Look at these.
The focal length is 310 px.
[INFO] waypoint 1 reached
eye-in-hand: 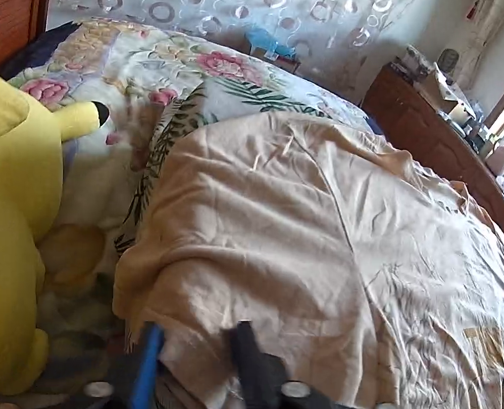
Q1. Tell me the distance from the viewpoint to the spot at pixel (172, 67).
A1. 89.6 cm

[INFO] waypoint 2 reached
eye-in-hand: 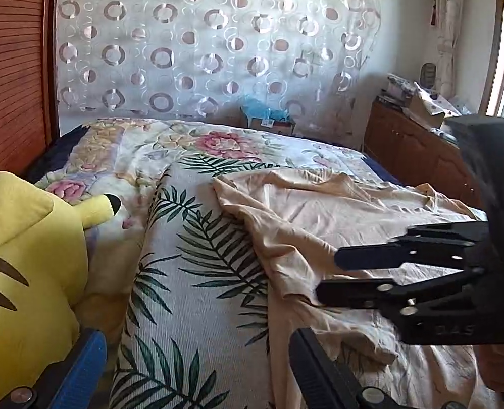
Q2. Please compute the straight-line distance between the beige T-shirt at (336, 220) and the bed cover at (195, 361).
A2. 22.7 cm

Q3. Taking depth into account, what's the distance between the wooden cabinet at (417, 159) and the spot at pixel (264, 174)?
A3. 179.3 cm

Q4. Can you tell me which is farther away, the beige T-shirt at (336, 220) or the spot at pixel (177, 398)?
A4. The beige T-shirt at (336, 220)

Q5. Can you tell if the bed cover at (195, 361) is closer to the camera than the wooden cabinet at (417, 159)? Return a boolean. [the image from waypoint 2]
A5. True

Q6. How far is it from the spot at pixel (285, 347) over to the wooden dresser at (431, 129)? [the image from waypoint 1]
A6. 193.8 cm

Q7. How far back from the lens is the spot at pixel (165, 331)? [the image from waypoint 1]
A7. 10.9 cm

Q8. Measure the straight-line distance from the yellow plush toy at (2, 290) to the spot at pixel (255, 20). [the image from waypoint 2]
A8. 204.0 cm

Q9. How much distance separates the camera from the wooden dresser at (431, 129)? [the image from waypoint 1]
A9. 163.3 cm

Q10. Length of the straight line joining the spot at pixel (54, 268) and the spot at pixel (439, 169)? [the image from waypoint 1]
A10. 184.3 cm

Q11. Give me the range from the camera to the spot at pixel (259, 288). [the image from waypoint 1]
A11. 14.0 cm

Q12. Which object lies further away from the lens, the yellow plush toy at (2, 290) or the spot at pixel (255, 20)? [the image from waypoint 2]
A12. The spot at pixel (255, 20)

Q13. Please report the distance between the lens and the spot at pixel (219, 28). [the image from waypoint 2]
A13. 177.4 cm

